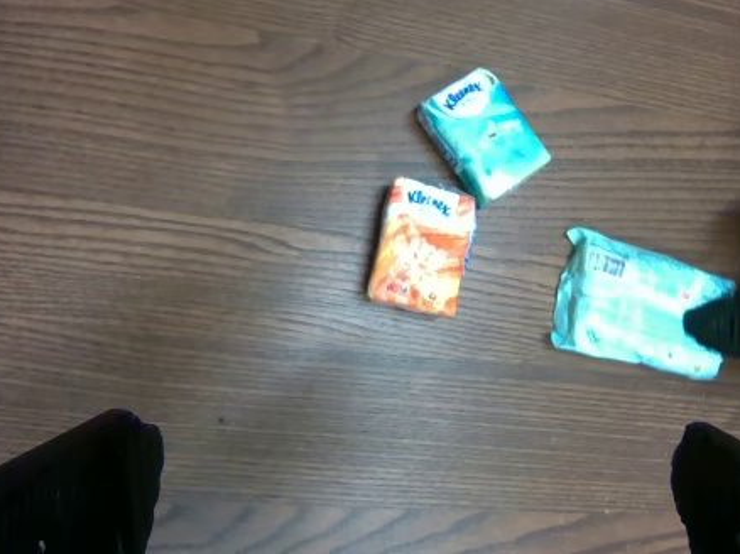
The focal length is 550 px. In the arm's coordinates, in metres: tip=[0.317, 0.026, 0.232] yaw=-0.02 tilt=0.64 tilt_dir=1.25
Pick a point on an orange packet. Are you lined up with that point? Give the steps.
Orange packet: pixel (428, 230)
Spot straight below the gripper: (321, 366)
Offset right in the picture ≈ 0.057 m
Offset up in the picture ≈ 0.080 m
Picture right, in the arm's axes = (cos(yaw), sin(yaw)) = (cos(-0.02), sin(-0.02)) = (1.000, -0.020)
Picture up, in the arm's axes = (-sin(yaw), cos(yaw)) = (0.020, 1.000)
Move = offset right × picture right + offset up × picture up = 0.057 × (1.000, -0.020) + 0.080 × (0.020, 1.000) = (0.059, 0.079) m
Target = tip + move = (0.317, 0.026) + (0.059, 0.079) = (0.376, 0.105) m
Length of the move = √(0.059² + 0.079²) = 0.099 m
Lined up (within 0.02 m)? 0.099 ≥ 0.02, so no
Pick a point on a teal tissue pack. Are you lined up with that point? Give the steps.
Teal tissue pack: pixel (472, 120)
Spot straight below the gripper: (321, 366)
Offset right in the picture ≈ 0.085 m
Offset up in the picture ≈ 0.151 m
Picture right, in the arm's axes = (cos(yaw), sin(yaw)) = (cos(-0.02), sin(-0.02)) = (1.000, -0.020)
Picture up, in the arm's axes = (-sin(yaw), cos(yaw)) = (0.020, 1.000)
Move = offset right × picture right + offset up × picture up = 0.085 × (1.000, -0.020) + 0.151 × (0.020, 1.000) = (0.088, 0.149) m
Target = tip + move = (0.317, 0.026) + (0.088, 0.149) = (0.405, 0.175) m
Length of the move = √(0.088² + 0.149²) = 0.173 m
Lined up (within 0.02 m)? 0.173 ≥ 0.02, so no
